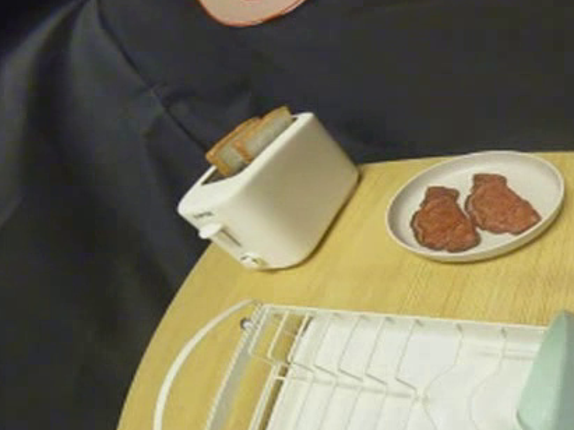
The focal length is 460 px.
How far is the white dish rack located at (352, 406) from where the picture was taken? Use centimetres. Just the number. 38.0
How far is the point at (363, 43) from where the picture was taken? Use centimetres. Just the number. 57.4
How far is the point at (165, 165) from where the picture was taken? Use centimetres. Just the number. 98.5
